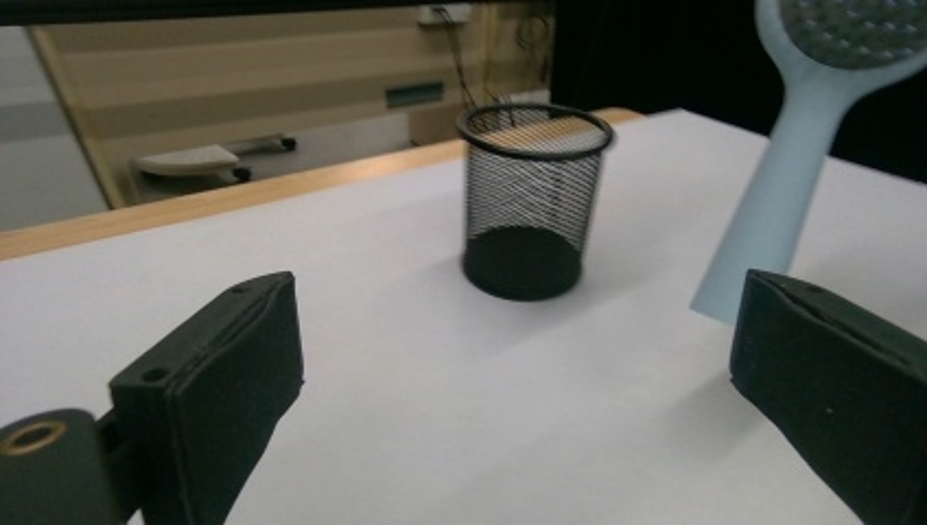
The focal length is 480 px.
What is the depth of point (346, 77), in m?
1.411
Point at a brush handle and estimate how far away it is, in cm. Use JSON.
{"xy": [764, 230], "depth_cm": 19.0}
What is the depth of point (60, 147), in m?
1.101
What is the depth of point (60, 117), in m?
1.077
